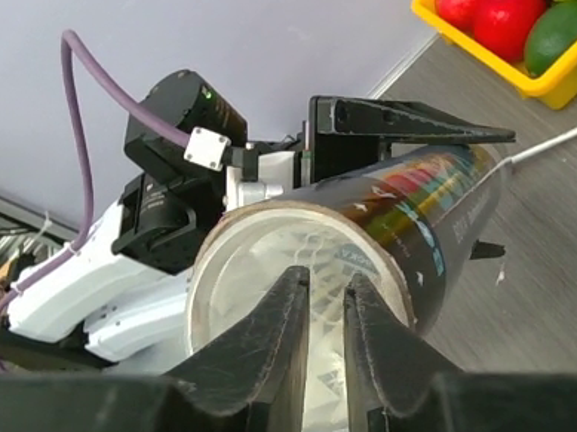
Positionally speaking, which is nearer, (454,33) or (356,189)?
(356,189)

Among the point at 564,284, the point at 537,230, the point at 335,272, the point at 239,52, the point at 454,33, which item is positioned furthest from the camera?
the point at 239,52

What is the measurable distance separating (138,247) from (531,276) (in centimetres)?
33.7

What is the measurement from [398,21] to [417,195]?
64.0cm

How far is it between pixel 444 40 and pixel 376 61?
0.406ft

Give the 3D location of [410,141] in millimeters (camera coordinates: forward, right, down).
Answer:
(348, 74, -45)

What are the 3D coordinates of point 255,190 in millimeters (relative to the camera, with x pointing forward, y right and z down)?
(295, -16, -13)

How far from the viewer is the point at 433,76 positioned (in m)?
0.698

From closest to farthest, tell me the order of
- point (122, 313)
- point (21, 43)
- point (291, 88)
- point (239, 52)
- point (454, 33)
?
point (122, 313), point (454, 33), point (21, 43), point (239, 52), point (291, 88)

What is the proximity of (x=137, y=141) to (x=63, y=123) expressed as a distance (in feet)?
1.328

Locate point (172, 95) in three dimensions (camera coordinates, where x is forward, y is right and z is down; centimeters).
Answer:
(37.5, -7.3, -7.6)

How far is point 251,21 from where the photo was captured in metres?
0.726

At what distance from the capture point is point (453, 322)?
0.542 m

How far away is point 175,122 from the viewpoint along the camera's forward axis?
1.168 ft

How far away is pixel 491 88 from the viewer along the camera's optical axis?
2.058 feet

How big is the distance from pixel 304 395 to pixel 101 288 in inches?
15.44

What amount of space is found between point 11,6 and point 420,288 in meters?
0.629

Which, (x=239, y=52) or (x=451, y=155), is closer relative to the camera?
(x=451, y=155)

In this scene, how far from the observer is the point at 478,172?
329 millimetres

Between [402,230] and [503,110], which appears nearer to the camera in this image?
[402,230]

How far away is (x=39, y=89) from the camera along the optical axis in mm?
701

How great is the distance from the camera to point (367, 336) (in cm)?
9.9

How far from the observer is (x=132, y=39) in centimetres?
69.7
